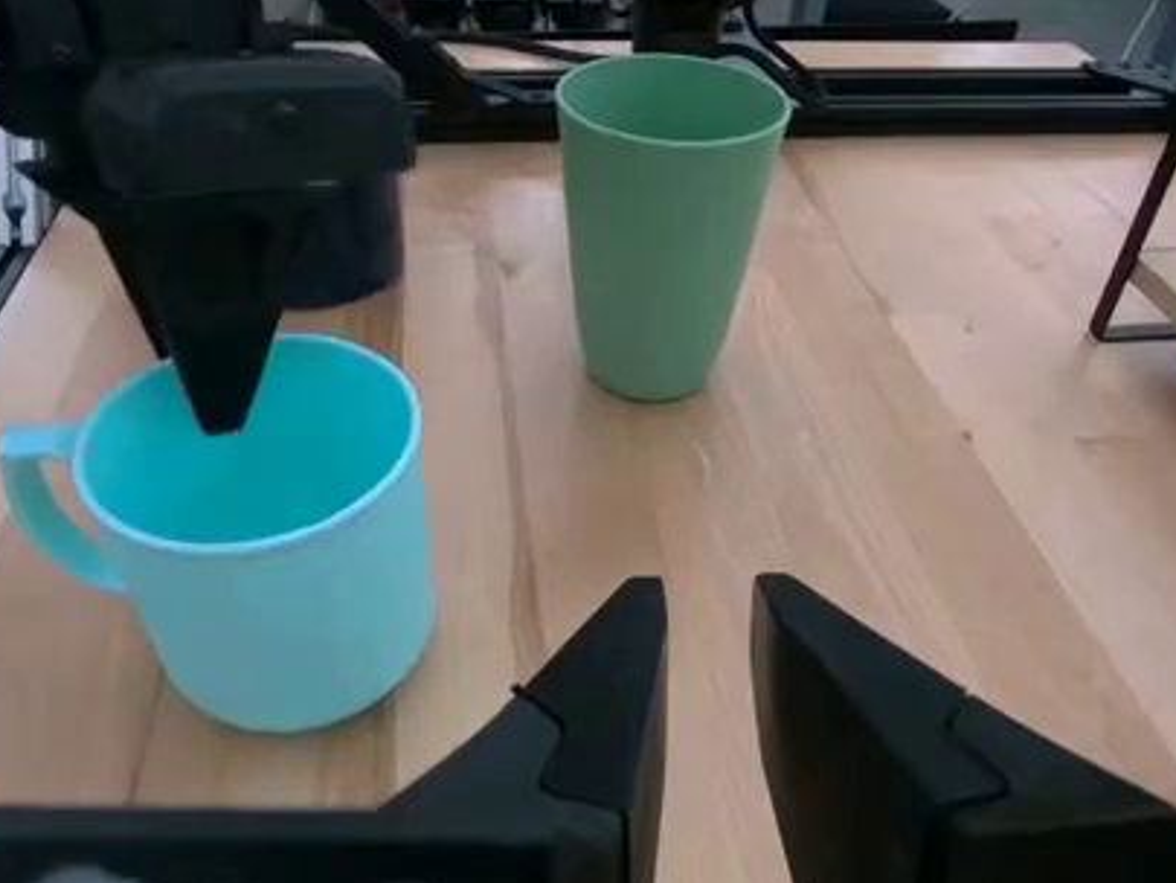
### If you traced a finger across the picture starting from its left side, would it hit the green cup after the handle?
Yes

### If this scene were split into depth-ordered layers for compositing, would the layer for the green cup sit above the layer for the handle?
No

### After mirroring the image horizontally, which of the two has the smaller x coordinate, the handle or the green cup?
The green cup

